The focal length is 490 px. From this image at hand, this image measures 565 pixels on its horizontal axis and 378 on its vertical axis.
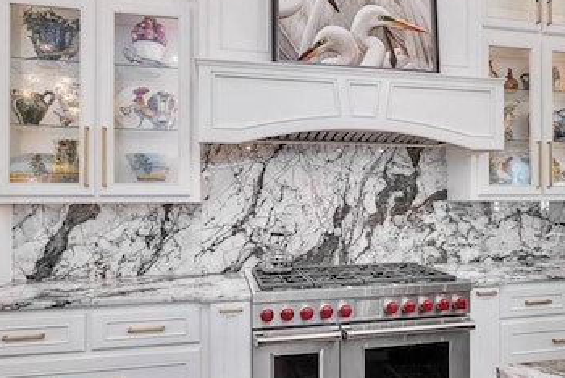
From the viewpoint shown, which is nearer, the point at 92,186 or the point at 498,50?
the point at 92,186

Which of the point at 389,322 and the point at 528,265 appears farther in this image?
the point at 528,265

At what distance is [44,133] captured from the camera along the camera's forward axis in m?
2.55

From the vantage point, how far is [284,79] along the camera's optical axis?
2483 millimetres

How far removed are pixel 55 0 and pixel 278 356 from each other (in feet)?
6.66

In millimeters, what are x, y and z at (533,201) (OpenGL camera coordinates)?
(1646, -82, -3054)

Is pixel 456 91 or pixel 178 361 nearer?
pixel 178 361

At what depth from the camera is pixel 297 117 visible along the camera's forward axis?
2489 mm

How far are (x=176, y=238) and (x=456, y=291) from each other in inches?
62.2

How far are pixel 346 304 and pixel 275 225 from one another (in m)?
0.77

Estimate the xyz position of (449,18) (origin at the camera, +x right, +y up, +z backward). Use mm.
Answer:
(968, 978, -2761)

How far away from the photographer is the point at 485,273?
107 inches

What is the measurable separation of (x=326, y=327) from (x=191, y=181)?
102 cm

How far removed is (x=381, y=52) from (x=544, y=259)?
74.5 inches

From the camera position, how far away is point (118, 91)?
8.56 feet

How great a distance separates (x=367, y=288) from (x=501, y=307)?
833mm

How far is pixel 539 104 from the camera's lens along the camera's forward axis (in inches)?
117

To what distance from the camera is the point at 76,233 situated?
278 cm

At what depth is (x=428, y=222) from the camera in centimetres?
312

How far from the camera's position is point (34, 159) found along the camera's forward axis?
2529 millimetres

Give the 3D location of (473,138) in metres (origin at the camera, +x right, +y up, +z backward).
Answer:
(1.09, 0.29, -2.68)
